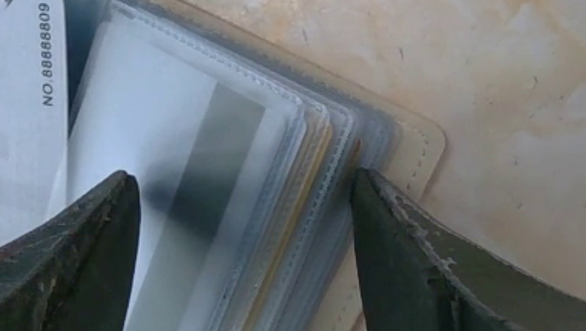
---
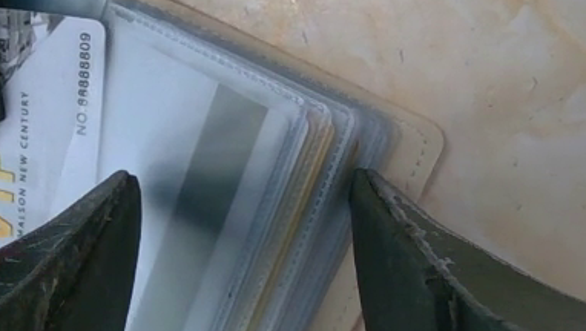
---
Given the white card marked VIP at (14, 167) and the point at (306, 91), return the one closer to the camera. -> point at (306, 91)
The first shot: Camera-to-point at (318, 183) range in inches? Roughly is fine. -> 6
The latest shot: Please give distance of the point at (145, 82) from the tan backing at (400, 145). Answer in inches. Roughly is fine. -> 2
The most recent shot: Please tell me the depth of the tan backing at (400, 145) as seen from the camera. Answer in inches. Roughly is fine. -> 6
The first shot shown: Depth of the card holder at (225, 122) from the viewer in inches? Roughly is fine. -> 6
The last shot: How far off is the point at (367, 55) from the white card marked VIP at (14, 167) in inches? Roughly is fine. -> 4
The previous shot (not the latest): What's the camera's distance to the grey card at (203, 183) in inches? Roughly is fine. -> 6
